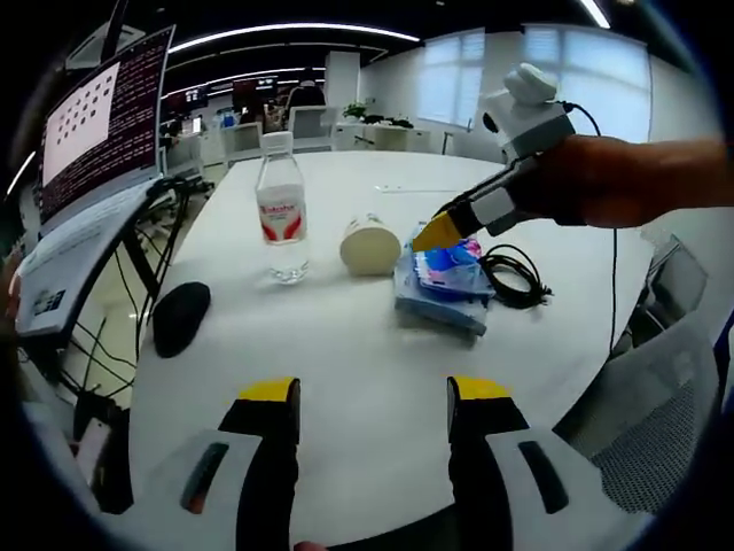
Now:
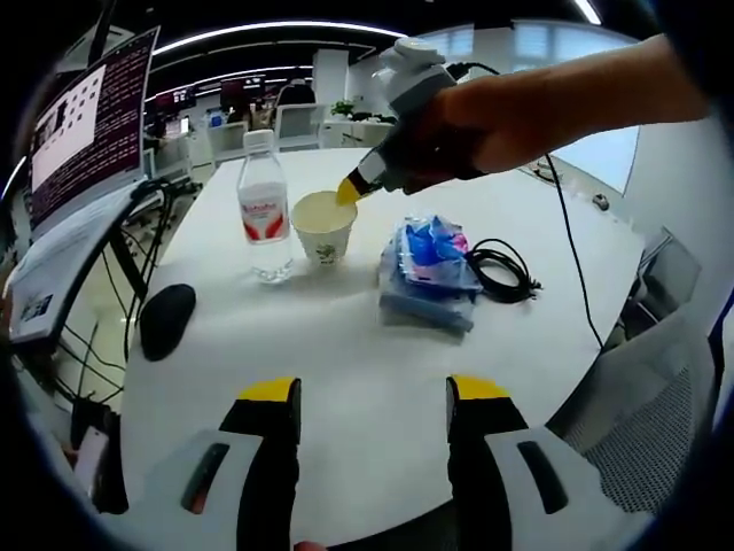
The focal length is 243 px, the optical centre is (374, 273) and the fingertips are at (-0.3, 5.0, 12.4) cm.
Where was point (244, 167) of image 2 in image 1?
[263, 168]
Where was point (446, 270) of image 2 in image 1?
[460, 274]
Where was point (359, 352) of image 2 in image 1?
[370, 354]
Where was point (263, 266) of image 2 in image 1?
[279, 267]
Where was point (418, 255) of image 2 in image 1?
[432, 259]
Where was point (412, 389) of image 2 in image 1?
[423, 391]
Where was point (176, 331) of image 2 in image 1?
[189, 328]
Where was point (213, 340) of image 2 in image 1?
[227, 338]
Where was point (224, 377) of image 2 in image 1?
[235, 375]
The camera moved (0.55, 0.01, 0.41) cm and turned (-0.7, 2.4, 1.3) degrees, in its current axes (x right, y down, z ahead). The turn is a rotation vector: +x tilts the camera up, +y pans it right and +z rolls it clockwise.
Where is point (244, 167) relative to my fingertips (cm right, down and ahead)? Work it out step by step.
In image 1: (263, 168)
Lens distortion: too large to triangulate
Depth by eye ~ 19.7 cm
Right of the camera ~ -12.7 cm
Down from the camera ~ -10.5 cm
Offset = (right, down, depth) - fingertips = (-12.7, -10.5, 19.7) - (-0.3, 5.0, 12.4) = (-12.4, -15.5, 7.3) cm
Would the fingertips close on that exact spot? no
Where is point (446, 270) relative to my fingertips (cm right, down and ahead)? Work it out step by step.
In image 1: (460, 274)
Lens distortion: small
Without the rotation = (460, 274) rotated by (0.7, -2.4, -1.3) degrees = (449, 269)
Parallax in x = 449 - 446 = 3 px, too small to triangulate
Depth by eye ~ 25.8 cm
Right of the camera ~ 7.8 cm
Down from the camera ~ -0.4 cm
Offset = (right, down, depth) - fingertips = (7.8, -0.4, 25.8) - (-0.3, 5.0, 12.4) = (8.1, -5.4, 13.4) cm
Would the fingertips close on that exact spot? no
